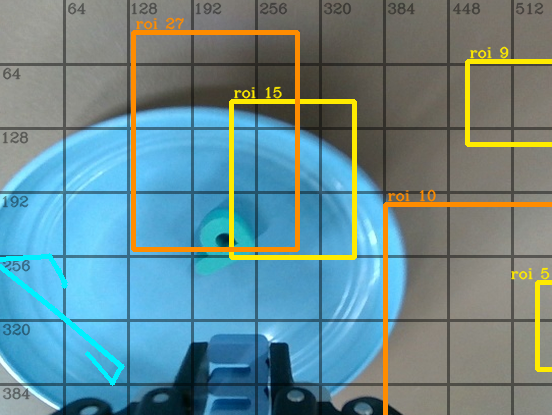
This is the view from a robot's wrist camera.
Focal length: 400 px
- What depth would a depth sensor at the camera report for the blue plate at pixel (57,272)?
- Estimated at 18.2 cm.
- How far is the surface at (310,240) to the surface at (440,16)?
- Close to 11.1 cm.
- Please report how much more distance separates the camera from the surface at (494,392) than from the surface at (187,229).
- Estimated 10.7 cm.
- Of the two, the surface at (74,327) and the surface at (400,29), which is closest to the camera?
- The surface at (400,29) is nearer.
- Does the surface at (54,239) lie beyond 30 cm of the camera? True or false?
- False
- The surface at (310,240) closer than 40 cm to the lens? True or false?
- True
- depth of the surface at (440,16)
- It's roughly 16.4 cm from the lens.
